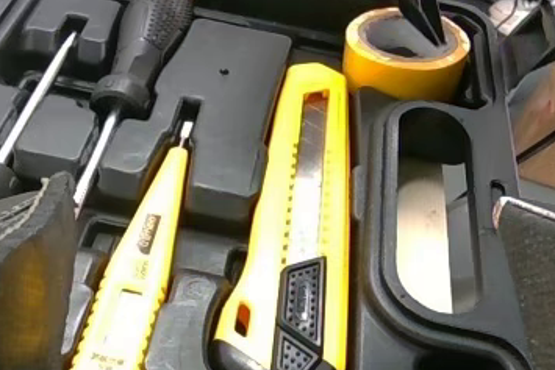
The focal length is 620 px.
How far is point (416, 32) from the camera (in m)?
0.23
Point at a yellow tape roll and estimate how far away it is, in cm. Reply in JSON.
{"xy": [375, 35], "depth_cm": 23.3}
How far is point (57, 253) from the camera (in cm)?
8.6
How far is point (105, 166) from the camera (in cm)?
18.5
